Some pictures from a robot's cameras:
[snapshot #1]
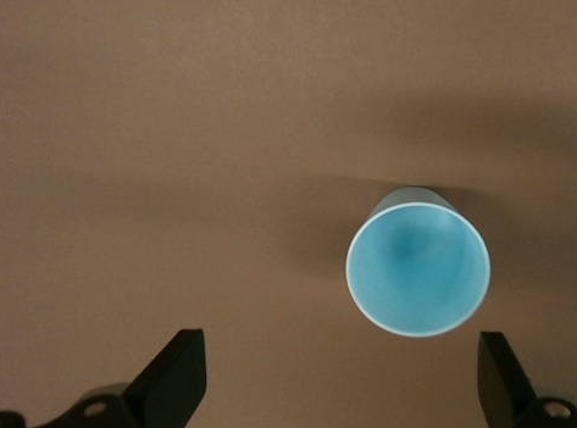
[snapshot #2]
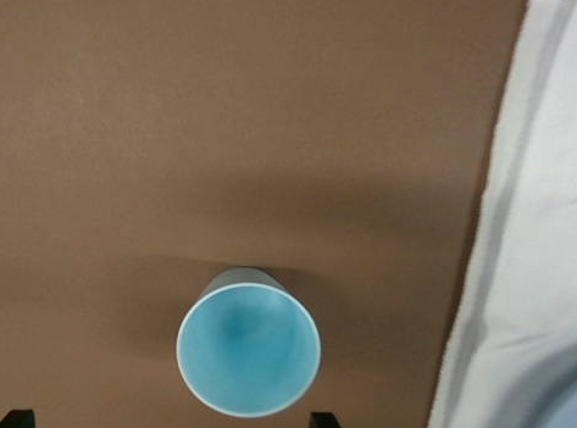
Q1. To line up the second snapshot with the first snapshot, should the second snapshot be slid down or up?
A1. up

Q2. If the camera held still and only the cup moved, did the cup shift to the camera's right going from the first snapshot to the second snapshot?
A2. no

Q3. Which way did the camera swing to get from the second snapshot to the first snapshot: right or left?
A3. left

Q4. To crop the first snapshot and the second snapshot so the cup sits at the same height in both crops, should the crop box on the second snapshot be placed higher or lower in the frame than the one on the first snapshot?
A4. lower

